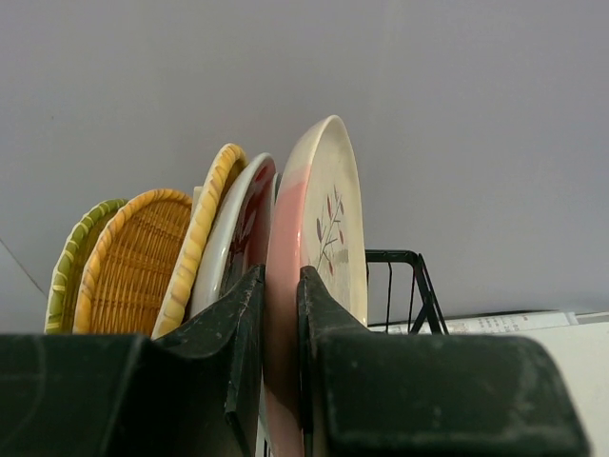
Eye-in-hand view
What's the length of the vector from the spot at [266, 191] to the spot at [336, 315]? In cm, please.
13.9
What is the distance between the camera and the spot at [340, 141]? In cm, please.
23.2
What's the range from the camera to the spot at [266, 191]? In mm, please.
221
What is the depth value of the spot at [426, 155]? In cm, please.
37.2
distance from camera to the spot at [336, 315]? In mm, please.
92
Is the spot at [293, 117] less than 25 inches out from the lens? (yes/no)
Yes
